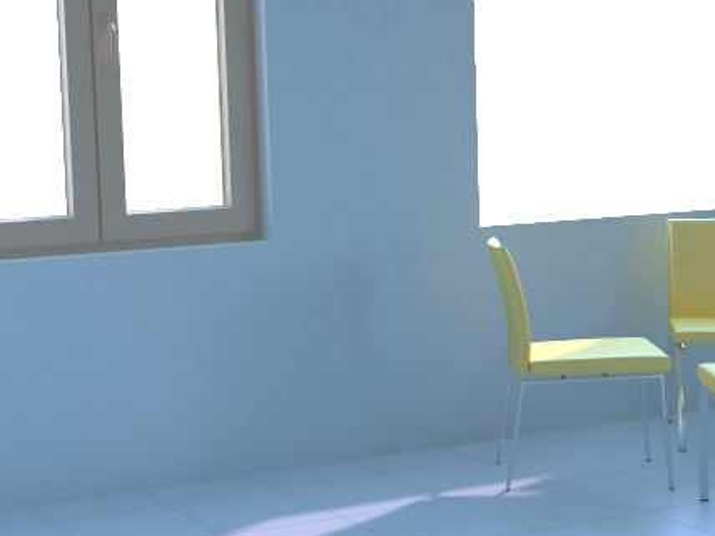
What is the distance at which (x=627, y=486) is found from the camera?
4343 mm

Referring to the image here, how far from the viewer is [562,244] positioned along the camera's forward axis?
509 centimetres

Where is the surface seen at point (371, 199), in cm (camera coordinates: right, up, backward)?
(4, 22, -470)

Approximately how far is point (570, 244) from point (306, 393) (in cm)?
109

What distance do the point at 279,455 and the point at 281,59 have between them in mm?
1219

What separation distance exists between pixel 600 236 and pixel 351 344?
1.02 meters

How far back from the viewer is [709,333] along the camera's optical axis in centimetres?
474

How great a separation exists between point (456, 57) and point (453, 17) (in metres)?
0.13

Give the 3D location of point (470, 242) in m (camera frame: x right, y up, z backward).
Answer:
(0.36, 0.08, -4.90)

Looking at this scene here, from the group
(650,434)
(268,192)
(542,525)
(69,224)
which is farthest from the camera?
(650,434)

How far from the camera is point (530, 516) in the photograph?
4030 millimetres

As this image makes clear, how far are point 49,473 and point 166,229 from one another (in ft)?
2.63

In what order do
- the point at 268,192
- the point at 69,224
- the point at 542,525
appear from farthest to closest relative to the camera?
1. the point at 268,192
2. the point at 69,224
3. the point at 542,525

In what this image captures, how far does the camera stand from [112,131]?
14.1 feet

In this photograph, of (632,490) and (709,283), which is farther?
(709,283)

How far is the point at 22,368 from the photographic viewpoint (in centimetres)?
416

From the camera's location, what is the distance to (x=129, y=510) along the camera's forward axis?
415 centimetres

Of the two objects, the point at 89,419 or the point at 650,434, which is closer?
the point at 89,419

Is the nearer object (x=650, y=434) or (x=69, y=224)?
(x=69, y=224)

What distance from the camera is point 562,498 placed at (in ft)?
13.8

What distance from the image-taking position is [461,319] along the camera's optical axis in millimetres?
4904

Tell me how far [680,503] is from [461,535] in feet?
2.21

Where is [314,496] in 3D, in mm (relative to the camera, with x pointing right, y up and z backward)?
(-124, -657, -4276)
